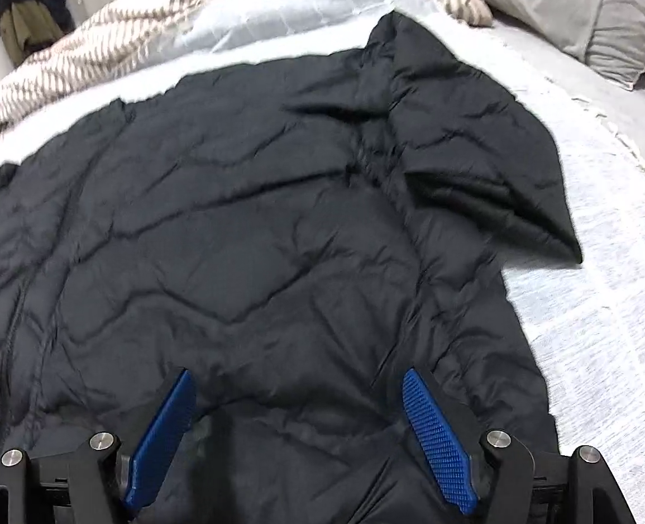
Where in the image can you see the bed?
(634,334)

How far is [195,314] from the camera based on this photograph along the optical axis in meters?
0.15

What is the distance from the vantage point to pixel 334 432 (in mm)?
111

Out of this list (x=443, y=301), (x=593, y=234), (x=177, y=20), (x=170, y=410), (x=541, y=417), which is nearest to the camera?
(x=170, y=410)

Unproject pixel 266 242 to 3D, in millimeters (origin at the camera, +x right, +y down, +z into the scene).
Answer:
(-27, -9, 165)

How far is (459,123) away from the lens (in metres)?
0.20

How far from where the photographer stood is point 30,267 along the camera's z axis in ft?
0.70

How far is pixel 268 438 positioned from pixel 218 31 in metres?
0.75

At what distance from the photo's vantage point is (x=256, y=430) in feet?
0.38

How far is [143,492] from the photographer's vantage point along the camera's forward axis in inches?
2.24

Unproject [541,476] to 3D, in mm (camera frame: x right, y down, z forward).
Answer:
(55, 51, 59)

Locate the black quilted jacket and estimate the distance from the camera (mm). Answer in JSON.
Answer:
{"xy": [242, 245], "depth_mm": 165}

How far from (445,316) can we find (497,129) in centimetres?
14.9

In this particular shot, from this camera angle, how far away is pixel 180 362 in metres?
0.14

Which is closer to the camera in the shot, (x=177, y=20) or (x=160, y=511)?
(x=160, y=511)

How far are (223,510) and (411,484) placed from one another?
0.220 feet

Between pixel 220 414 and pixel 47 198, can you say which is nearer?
pixel 220 414

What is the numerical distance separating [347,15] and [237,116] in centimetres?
47.3

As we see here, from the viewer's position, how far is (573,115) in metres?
0.29
